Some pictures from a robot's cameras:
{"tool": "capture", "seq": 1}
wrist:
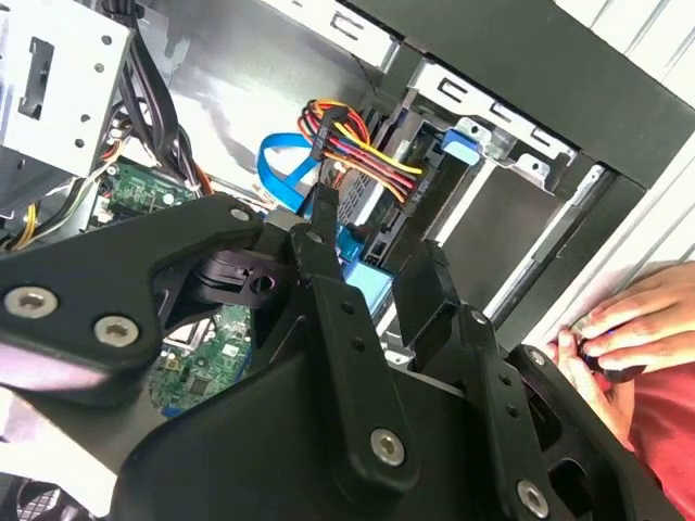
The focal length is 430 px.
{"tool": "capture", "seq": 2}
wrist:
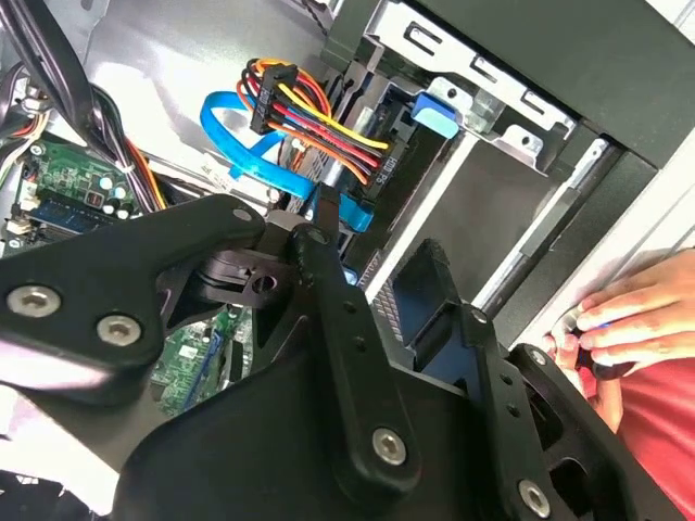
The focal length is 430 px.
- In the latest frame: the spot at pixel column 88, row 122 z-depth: 8 inches
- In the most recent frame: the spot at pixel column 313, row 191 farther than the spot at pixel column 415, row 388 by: 3 inches
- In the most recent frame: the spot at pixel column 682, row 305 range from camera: 15 inches
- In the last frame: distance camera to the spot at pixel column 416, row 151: 6 inches
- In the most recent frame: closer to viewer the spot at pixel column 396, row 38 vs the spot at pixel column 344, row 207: the spot at pixel column 396, row 38
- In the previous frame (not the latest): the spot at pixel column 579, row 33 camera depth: 6 inches
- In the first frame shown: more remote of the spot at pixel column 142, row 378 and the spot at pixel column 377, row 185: the spot at pixel column 377, row 185
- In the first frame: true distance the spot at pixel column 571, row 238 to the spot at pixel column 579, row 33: 3 inches
